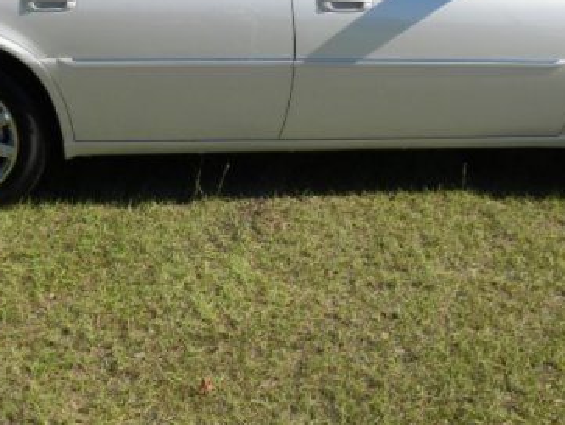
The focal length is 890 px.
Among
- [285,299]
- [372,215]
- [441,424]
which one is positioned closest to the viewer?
[441,424]

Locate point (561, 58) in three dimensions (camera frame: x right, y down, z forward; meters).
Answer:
(1.21, -0.67, 3.89)

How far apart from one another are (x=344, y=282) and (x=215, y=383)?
2.60 ft

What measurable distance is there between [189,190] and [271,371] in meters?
1.50

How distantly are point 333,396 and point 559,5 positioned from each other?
2074 millimetres

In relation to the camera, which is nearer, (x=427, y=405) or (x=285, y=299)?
(x=427, y=405)

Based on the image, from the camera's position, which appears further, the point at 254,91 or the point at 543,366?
the point at 254,91

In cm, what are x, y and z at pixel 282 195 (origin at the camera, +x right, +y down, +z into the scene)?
(0, -8, 416)

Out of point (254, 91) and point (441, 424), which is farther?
point (254, 91)

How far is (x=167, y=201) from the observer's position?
13.4 feet

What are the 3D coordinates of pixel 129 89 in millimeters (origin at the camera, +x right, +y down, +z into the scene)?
(-649, -523, 3740)

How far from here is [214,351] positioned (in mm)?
2995

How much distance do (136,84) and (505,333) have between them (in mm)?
1787

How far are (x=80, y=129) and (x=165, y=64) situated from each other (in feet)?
1.59

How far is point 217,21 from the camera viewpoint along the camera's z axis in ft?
12.0

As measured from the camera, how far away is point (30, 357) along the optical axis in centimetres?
294

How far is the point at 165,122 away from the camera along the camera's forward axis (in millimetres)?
3843

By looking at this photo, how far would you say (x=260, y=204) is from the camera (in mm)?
4062

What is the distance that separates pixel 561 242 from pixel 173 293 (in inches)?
64.0

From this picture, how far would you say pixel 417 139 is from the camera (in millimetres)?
4027

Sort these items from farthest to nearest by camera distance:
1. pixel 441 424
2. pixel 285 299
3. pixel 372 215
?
pixel 372 215, pixel 285 299, pixel 441 424

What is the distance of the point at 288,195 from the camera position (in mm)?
4165

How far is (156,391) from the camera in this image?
2.79 m
